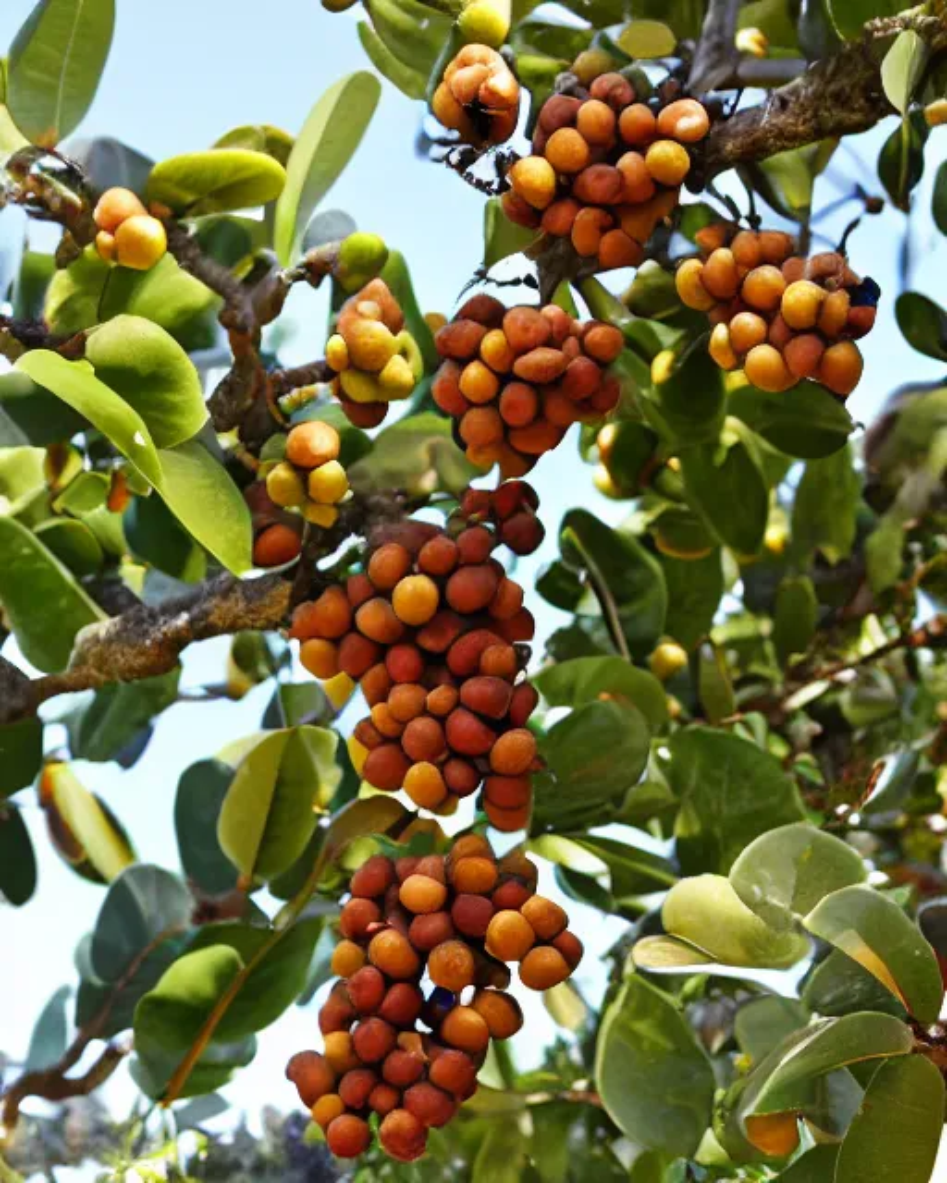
need width of the hanging fruit bunch at (439, 658) 3.7 in
Please, the length of the green leaf at (322, 156)? 2.9 in
distance from camera to the green leaf at (322, 156)? 35.0 in
